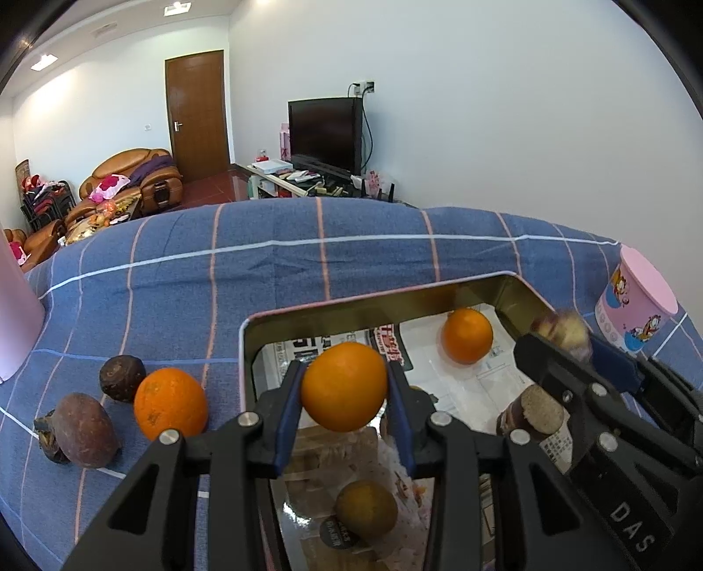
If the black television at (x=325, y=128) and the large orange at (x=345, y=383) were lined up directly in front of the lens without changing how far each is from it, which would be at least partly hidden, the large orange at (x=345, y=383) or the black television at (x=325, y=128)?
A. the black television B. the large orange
A.
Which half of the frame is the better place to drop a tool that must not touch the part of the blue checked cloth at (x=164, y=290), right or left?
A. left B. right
B.
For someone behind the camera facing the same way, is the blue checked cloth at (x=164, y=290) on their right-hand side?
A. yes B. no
B.
